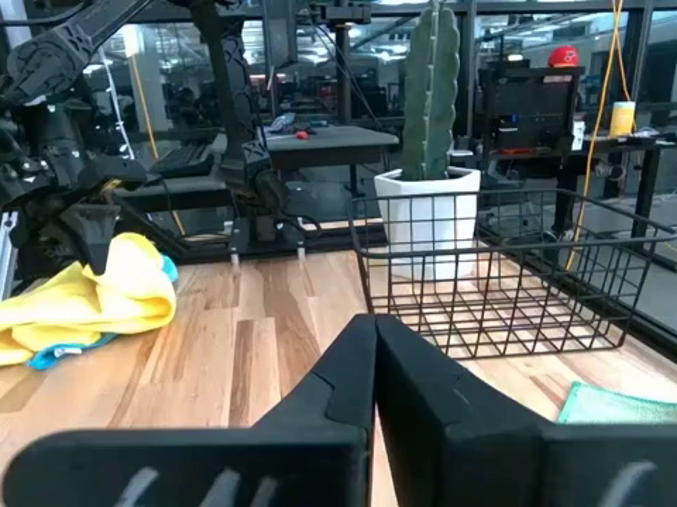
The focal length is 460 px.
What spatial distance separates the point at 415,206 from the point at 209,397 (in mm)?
358

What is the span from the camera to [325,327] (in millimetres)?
523

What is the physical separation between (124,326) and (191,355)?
0.095 meters

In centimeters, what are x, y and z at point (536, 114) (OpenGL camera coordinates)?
(113.4, 79.6, -262.7)

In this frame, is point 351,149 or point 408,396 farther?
point 351,149

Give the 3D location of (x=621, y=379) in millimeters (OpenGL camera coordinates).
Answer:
(250, -112, -405)

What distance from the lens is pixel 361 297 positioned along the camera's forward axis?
59.7 cm

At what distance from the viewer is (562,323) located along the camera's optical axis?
0.501 meters

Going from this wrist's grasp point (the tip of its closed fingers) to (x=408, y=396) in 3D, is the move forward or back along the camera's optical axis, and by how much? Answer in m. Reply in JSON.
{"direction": "back", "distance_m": 0.036}

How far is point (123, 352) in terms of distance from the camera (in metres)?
0.490

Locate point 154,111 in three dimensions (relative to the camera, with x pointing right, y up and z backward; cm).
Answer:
(-114.1, 87.7, -280.2)

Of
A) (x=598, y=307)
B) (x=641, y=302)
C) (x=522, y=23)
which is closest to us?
(x=598, y=307)

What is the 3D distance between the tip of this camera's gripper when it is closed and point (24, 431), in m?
0.395

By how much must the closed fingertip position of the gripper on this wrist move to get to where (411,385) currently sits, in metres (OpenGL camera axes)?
(0.003, -0.002, 0.038)

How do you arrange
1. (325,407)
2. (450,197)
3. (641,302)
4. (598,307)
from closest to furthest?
(325,407) → (598,307) → (450,197) → (641,302)

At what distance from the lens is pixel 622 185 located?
11.135ft

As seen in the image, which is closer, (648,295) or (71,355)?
(71,355)

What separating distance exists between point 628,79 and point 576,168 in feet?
2.900

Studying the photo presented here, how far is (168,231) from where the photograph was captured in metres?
0.775

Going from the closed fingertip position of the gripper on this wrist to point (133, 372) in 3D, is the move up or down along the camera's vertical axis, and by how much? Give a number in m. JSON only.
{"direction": "down", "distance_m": 0.100}

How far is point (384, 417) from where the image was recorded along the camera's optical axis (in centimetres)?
9.1

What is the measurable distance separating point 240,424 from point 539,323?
328 millimetres

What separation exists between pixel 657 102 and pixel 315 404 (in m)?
5.134

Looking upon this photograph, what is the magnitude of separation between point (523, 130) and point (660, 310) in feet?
4.030

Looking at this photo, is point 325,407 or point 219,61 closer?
point 325,407

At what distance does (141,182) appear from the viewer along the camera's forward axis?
0.493 m

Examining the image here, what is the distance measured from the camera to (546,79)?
8.365 feet
